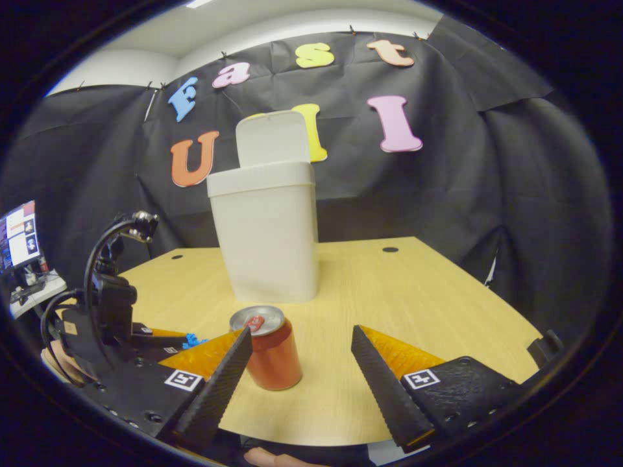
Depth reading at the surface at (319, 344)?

Estimated at 10.6 inches.

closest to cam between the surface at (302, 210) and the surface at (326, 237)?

Going with the surface at (302, 210).

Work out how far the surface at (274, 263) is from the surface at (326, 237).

That's roughly 18.0 inches.

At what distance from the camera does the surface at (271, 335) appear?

I'd say 6.1 inches.

